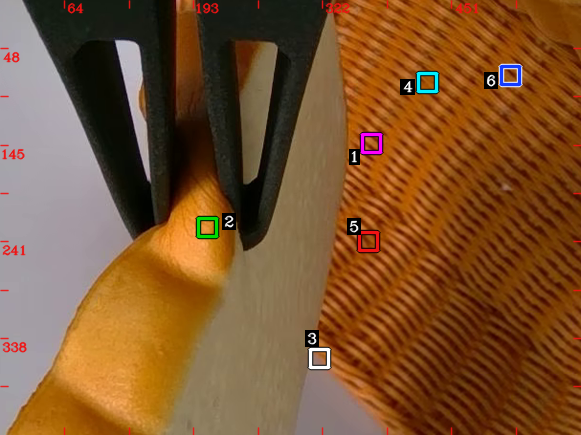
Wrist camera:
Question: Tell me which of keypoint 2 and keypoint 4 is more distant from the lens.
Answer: keypoint 4

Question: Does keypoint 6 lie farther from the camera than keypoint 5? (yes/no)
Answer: No.

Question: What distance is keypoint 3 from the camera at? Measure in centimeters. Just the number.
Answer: 30.0

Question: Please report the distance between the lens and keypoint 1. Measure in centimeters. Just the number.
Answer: 33.6

